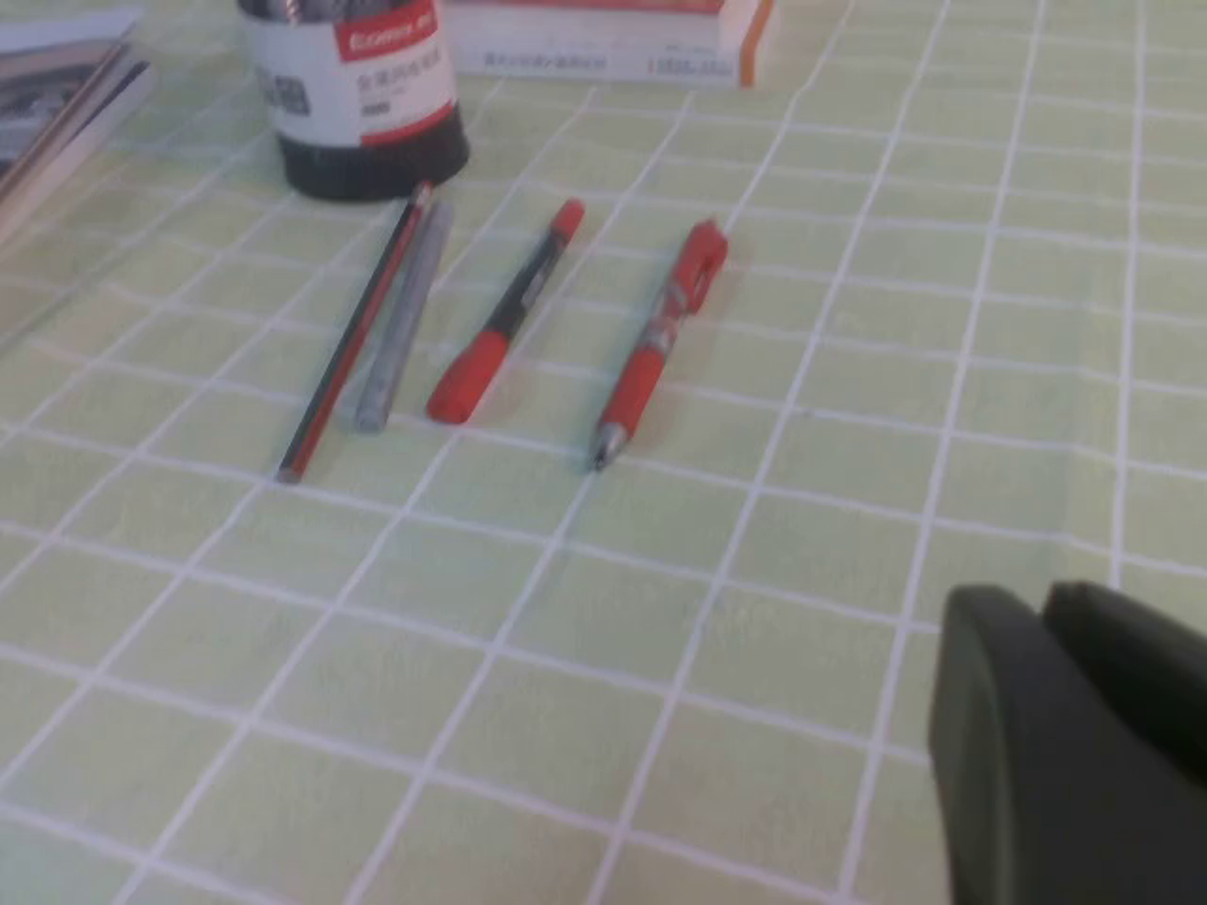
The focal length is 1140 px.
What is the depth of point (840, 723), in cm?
27.0
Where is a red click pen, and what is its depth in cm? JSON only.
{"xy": [657, 347], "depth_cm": 37.1}
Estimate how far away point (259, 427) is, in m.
0.369
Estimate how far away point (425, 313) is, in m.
0.411
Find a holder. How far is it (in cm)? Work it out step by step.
Position in the image: (355, 104)
Edges: (270, 109), (453, 72)
Size in pixels = sqrt((453 - 270)^2 + (109 - 72)^2) = 187 px
Actual size: about 7.7 cm
Distance = focal length * actual size / size in pixels = 1140 * 7.7 / 187 = 46.9 cm
